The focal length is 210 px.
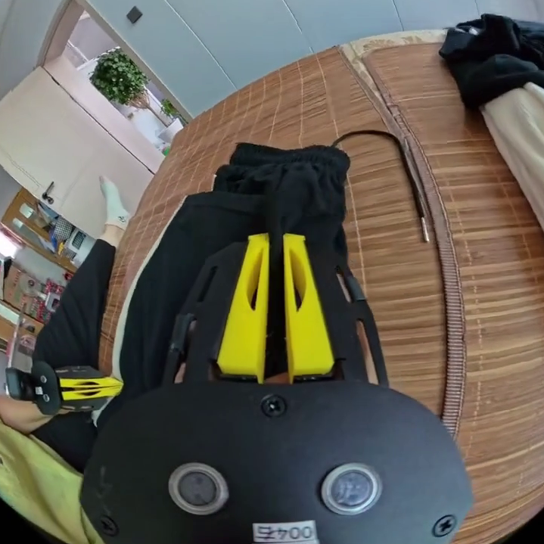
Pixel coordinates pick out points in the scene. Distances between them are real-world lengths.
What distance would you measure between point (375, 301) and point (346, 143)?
229 mm

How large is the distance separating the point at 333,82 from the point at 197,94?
1.288 metres

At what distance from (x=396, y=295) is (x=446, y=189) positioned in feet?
0.413

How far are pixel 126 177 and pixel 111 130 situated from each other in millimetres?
534

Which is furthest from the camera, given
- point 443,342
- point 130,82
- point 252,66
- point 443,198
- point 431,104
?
point 130,82

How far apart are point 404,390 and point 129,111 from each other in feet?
11.260

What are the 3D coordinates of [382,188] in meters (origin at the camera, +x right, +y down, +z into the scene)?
(0.124, -0.091, 0.204)

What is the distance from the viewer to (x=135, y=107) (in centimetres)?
194.2

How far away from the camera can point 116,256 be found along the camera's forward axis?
0.580 metres

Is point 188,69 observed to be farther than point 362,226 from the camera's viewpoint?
Yes

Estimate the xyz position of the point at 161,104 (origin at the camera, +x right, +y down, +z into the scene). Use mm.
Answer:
(-1675, -2393, 2240)

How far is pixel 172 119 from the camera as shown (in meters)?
2.291

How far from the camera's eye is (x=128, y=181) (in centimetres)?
175.4

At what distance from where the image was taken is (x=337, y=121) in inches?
11.42

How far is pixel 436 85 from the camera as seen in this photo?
20.5 centimetres

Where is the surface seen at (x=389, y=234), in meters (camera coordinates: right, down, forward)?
(0.114, -0.034, 0.184)

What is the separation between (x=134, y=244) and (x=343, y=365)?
624 millimetres

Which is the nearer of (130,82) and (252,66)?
(252,66)

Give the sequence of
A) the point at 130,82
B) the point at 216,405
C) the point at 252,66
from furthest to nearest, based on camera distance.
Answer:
the point at 130,82 > the point at 252,66 > the point at 216,405

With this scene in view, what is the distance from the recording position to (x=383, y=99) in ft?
0.841

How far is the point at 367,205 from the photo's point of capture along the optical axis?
0.682 feet

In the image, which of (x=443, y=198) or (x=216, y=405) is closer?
(x=216, y=405)

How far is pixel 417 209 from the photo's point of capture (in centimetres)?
17.5
